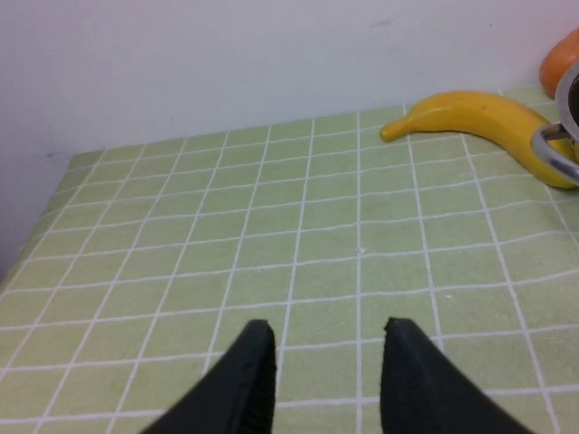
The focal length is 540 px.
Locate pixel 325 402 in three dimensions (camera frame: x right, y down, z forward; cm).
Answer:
(1.9, 10.0, 29.1)

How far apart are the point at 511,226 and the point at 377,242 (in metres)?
0.093

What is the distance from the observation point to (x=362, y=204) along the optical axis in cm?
43.0

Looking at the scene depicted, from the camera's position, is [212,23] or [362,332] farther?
[212,23]

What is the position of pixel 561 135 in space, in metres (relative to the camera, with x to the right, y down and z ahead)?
(0.181, -0.054, 0.356)

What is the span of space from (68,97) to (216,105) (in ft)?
0.496

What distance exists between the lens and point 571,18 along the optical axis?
492mm

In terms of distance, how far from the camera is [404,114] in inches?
21.30

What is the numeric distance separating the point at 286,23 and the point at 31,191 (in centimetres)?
36.5

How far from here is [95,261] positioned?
0.440 meters

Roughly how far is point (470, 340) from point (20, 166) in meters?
0.539

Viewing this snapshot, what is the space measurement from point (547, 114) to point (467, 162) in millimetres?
100

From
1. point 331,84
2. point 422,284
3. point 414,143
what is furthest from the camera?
point 331,84

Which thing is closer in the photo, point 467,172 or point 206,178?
point 467,172

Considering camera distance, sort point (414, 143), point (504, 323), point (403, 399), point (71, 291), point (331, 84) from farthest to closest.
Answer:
point (331, 84) > point (414, 143) > point (71, 291) > point (504, 323) > point (403, 399)

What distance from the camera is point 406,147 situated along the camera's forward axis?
1.596ft

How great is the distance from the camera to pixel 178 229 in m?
0.455

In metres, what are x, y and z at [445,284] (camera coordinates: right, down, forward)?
(0.099, 0.043, 0.343)

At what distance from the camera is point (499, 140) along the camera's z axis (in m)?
0.441

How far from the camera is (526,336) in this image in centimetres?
29.8

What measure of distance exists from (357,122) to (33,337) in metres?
0.343

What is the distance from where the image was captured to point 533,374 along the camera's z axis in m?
0.278

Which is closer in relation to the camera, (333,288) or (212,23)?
(333,288)
